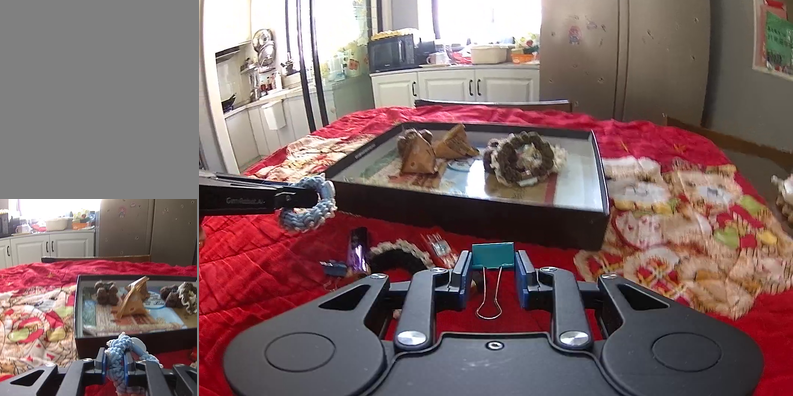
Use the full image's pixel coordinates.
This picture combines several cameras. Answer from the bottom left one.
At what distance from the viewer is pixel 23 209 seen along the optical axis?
1866 mm

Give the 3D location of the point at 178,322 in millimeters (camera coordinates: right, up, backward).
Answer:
(146, -44, -285)

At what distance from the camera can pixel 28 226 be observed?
1668mm

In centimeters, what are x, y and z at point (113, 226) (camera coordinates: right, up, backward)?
(10.8, 57.2, -130.2)

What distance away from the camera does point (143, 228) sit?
51.78 inches

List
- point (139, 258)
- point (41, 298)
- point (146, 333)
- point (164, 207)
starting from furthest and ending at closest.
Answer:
point (164, 207), point (139, 258), point (41, 298), point (146, 333)

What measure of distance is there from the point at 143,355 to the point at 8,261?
1932mm

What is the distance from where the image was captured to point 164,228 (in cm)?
131.7

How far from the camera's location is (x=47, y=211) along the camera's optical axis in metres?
1.91

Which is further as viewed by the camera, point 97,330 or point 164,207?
point 164,207

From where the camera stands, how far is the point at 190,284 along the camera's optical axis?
0.33 metres

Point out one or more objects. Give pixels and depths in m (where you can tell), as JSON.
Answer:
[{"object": "black box", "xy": [162, 342], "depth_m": 0.213}, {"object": "blue braided hair tie", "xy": [116, 349]}]

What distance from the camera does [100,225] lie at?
1.29 m

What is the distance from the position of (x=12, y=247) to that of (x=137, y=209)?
1.30 metres

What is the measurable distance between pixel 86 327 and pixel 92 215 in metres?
1.79

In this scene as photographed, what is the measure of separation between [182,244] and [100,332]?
4.807 feet

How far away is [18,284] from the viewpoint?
0.44 m

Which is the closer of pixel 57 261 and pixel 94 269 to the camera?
pixel 94 269
